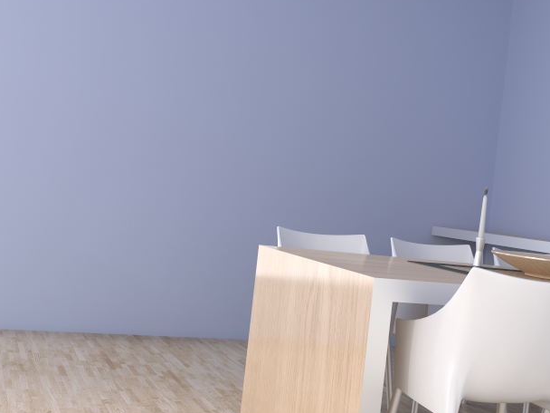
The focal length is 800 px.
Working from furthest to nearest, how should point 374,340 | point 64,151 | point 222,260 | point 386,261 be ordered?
1. point 222,260
2. point 64,151
3. point 386,261
4. point 374,340

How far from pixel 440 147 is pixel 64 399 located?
128 inches

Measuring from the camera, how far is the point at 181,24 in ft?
15.9

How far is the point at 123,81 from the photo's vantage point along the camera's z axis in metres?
4.75

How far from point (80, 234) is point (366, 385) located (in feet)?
9.05

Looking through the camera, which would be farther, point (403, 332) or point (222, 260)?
point (222, 260)

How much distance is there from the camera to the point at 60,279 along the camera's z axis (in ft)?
15.3

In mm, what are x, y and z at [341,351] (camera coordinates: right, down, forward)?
(206, 450, 2500)

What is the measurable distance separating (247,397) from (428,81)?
300cm

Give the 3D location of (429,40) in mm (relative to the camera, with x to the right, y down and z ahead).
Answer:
(1055, -1135, 5469)

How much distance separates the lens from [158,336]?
4.89 meters

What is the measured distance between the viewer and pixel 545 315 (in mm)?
2218

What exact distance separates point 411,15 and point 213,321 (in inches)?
95.4

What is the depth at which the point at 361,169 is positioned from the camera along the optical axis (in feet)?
17.5

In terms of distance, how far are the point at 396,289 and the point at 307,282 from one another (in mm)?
486

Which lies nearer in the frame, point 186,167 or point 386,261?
point 386,261

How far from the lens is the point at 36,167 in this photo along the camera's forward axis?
4.60 metres

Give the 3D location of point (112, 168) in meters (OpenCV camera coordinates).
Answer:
(-0.96, -0.23, 4.75)

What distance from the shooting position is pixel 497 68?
18.6ft

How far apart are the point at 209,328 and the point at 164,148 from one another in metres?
1.15

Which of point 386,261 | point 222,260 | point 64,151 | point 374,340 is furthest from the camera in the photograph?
point 222,260

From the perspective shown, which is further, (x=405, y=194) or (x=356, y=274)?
(x=405, y=194)

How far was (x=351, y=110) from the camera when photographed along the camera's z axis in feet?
17.3
